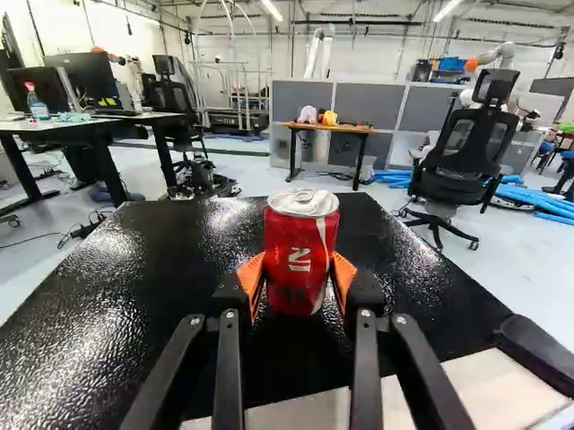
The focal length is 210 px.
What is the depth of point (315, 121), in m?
2.62
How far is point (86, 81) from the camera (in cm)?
154.8
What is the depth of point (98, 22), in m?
5.12
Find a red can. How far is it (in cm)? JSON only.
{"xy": [301, 217], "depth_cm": 15.1}
